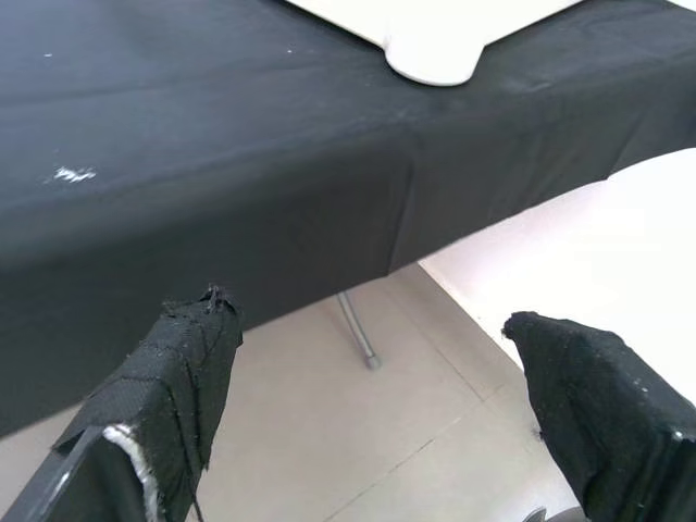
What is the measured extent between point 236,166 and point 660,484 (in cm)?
20.1

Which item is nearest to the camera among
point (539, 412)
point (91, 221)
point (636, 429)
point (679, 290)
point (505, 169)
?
point (636, 429)

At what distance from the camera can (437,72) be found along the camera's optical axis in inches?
10.89

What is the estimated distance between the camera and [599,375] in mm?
72

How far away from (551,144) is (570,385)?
297 mm

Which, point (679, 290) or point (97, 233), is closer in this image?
point (97, 233)

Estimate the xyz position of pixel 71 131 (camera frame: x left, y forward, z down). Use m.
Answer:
(0.138, 0.215, -0.064)

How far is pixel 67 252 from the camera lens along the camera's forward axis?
0.19 m

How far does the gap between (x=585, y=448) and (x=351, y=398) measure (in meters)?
0.81

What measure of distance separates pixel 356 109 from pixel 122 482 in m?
0.24

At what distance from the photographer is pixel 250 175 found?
219mm

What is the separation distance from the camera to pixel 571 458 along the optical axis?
0.261 feet

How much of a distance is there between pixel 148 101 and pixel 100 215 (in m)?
0.08

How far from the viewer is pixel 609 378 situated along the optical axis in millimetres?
70

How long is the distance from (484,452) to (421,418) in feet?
0.44

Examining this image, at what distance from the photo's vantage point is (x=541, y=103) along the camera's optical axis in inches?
11.82

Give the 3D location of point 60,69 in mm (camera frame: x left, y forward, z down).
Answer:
(164, 246, -108)

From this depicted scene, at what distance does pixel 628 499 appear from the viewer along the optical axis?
65mm

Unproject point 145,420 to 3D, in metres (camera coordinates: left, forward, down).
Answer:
(0.028, 0.060, 0.022)

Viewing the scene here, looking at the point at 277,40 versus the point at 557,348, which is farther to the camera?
the point at 277,40

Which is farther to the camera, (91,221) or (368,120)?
(368,120)

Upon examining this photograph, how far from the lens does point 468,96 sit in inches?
11.16

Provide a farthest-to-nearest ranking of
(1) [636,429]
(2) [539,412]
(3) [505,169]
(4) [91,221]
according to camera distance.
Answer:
(3) [505,169], (4) [91,221], (2) [539,412], (1) [636,429]
